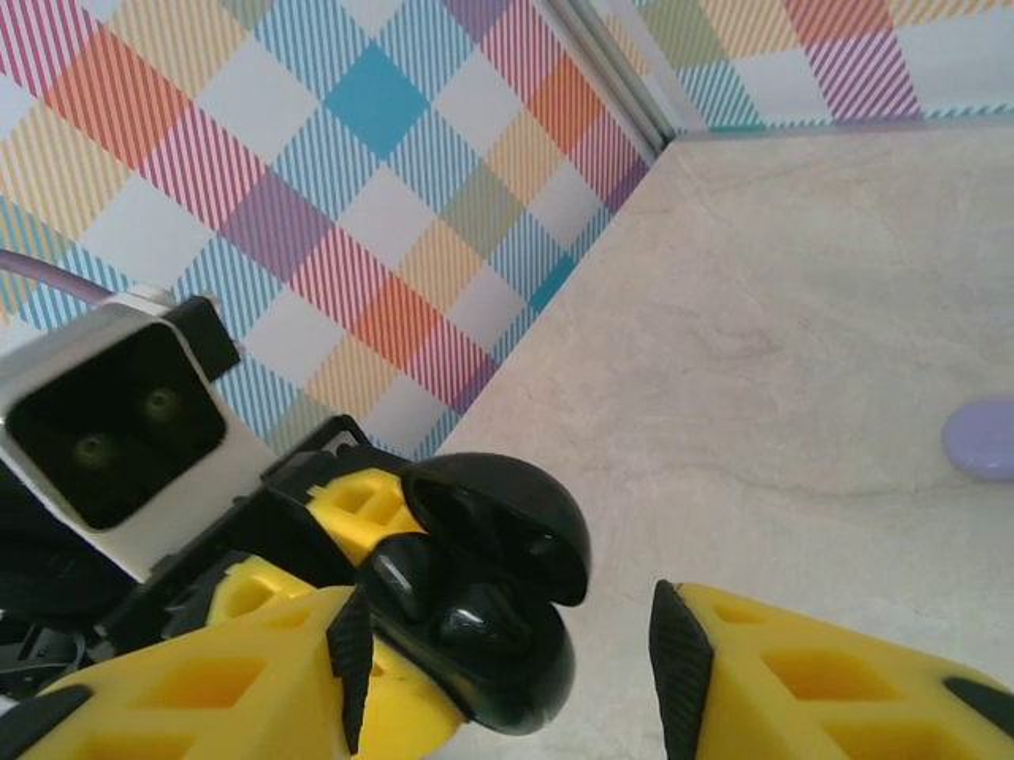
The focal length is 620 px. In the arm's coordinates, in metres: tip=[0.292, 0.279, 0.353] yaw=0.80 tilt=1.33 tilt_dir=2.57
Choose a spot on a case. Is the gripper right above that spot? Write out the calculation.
Case: at (490, 657)
Going straight down, the gripper lands: below the picture
Offset right in the picture ≈ -0.014 m
Offset up in the picture ≈ 0.002 m
Picture right, in the arm's axes = (cos(yaw), sin(yaw)) = (cos(0.80), sin(0.80)) = (0.697, 0.717)
Picture up, in the arm's axes = (-sin(yaw), cos(yaw)) = (-0.717, 0.697)
Move = offset right × picture right + offset up × picture up = -0.014 × (0.697, 0.717) + 0.002 × (-0.717, 0.697) = (-0.011, -0.009) m
Target = tip + move = (0.292, 0.279) + (-0.011, -0.009) = (0.281, 0.270) m
Distance to move = √((-0.011)² + (-0.009)²) = 0.014 m
Lined up (within 0.02 m)? 0.014 < 0.02, so yes
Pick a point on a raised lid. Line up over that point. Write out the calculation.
Raised lid: at (504, 523)
Going straight down, the gripper lands: below the picture
Offset right in the picture ≈ -0.007 m
Offset up in the picture ≈ 0.023 m
Picture right, in the arm's axes = (cos(yaw), sin(yaw)) = (cos(0.80), sin(0.80)) = (0.697, 0.717)
Picture up, in the arm's axes = (-sin(yaw), cos(yaw)) = (-0.717, 0.697)
Move = offset right × picture right + offset up × picture up = -0.007 × (0.697, 0.717) + 0.023 × (-0.717, 0.697) = (-0.021, 0.011) m
Target = tip + move = (0.292, 0.279) + (-0.021, 0.011) = (0.271, 0.290) m
Distance to move = √((-0.021)² + 0.011²) = 0.024 m
Lined up before the move (within 0.02 m)? 0.024 ≥ 0.02, so no
